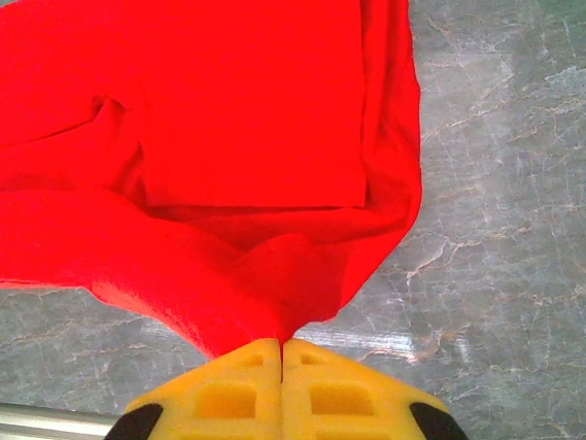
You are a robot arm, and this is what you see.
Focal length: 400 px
Pixel (68,426) has a depth from the camera of 37.7 cm.
The distance from the camera to pixel (366,292) is 31.5 cm.
The camera's distance to pixel (495,374) comes out to 30.5 cm.
Pixel (571,96) lies at a distance from pixel (144,30) of about 31.5 cm.
A straight line from pixel (68,426) to pixel (95,43) would be 34.5 cm long.
